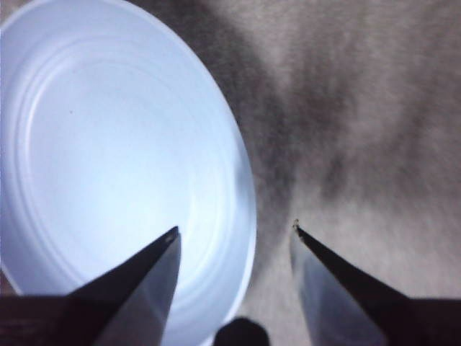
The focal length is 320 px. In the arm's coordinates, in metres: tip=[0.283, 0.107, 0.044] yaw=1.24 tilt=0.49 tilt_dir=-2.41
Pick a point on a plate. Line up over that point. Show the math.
Plate: at (124, 151)
Where the gripper would land: (265, 214)
Gap right in the image: about -0.084 m
Gap up in the image: about 0.029 m
Image right, in the arm's axes = (cos(yaw), sin(yaw)) = (cos(1.24), sin(1.24)) = (0.325, 0.946)
Image up, in the arm's axes = (-sin(yaw), cos(yaw)) = (-0.946, 0.325)
Move = gap right * image right + gap up * image up = -0.084 * (0.325, 0.946) + 0.029 * (-0.946, 0.325) = (-0.055, -0.070) m
New position = tip + move = (0.283, 0.107) + (-0.055, -0.070) = (0.228, 0.037) m
Distance to move = sqrt((-0.055)^2 + (-0.070)^2) = 0.089 m
Lined up already (within 0.02 m)? 0.089 >= 0.02, so no
